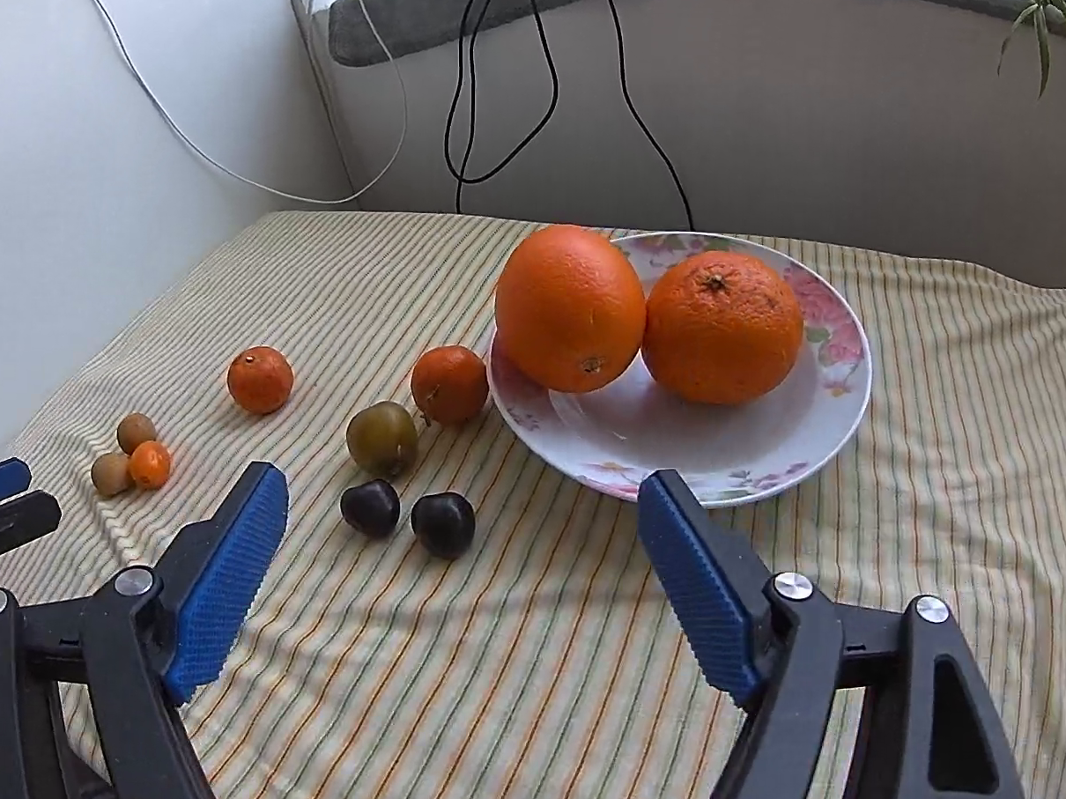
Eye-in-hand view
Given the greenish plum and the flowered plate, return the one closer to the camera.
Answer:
the flowered plate
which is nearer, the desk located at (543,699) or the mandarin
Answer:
the desk
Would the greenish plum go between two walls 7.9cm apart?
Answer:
yes
